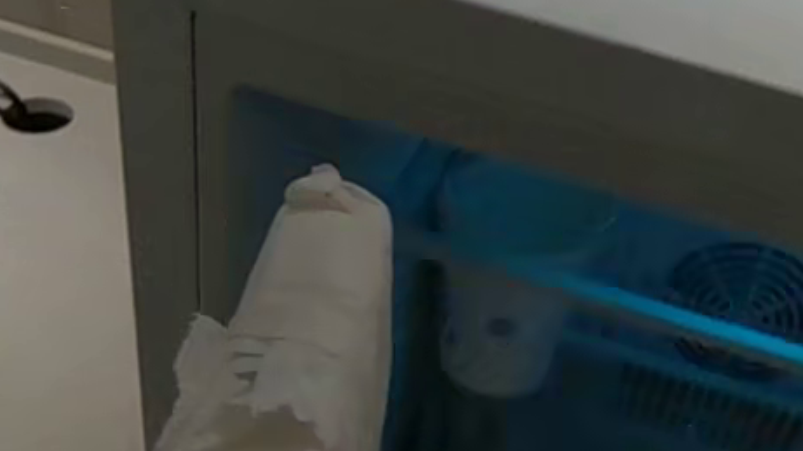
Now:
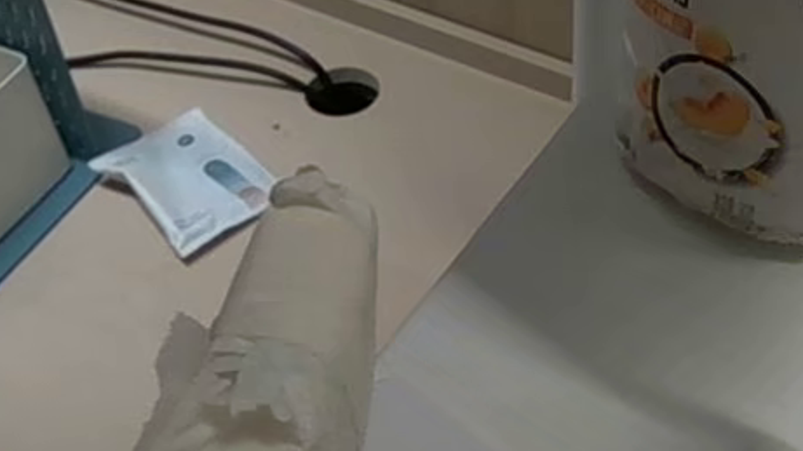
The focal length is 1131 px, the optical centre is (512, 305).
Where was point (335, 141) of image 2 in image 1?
[34, 154]
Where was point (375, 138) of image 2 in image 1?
[75, 153]
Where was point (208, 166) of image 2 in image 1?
out of view
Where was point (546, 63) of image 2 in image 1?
hidden
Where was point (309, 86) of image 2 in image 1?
[5, 111]
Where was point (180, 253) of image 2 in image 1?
out of view
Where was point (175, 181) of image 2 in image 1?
out of view
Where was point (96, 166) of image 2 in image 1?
out of view
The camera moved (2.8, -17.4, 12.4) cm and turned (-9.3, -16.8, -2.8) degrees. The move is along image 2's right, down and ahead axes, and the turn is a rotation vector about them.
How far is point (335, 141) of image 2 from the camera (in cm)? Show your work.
Same point in image 1: (34, 154)
Lens distortion: small
Without the rotation = (34, 154) rotated by (9.3, 16.8, 2.8) degrees = (393, -36)
Shift in y = -36 - 141 = -177 px
Pixels from centre = -36 - 305 = -341 px
Depth = (focal length · move down - pixels from centre · move ahead) / shift = (1131 · (-17.4) - (-341) · 12.4) / (-177) = (-19679.4 - (-4228.4)) / (-177) = -15451 / (-177) = 87.3 cm
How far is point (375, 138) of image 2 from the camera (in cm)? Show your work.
Same point in image 1: (75, 153)
Lens distortion: small
Without the rotation = (75, 153) rotated by (9.3, 16.8, 2.8) degrees = (430, -37)
Shift in y = -37 - 138 = -175 px
Pixels from centre = -37 - 305 = -342 px
Depth = (focal length · move down - pixels from centre · move ahead) / shift = (1131 · (-17.4) - (-342) · 12.4) / (-175) = (-19679.4 - (-4240.8)) / (-175) = -15438.6 / (-175) = 88.2 cm
